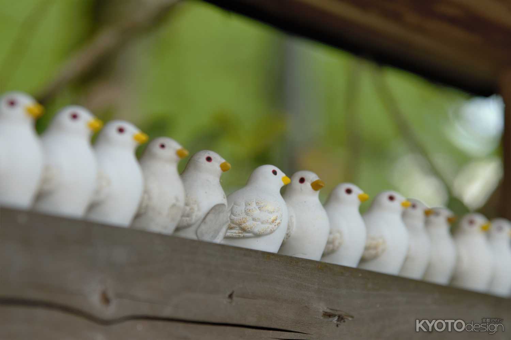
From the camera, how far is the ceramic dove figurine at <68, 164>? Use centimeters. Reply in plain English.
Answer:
From the lens, the ceramic dove figurine at <68, 164> is about 57.4 centimetres away.
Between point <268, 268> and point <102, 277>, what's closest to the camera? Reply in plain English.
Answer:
From the camera's viewpoint, the closer of point <268, 268> and point <102, 277> is point <102, 277>.
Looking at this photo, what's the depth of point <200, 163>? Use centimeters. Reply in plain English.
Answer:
Relative to the camera, point <200, 163> sits at a depth of 69.3 centimetres.
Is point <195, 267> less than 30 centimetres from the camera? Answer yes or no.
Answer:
no
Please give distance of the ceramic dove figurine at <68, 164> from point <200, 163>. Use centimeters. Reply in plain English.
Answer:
The ceramic dove figurine at <68, 164> and point <200, 163> are 14.1 centimetres apart.
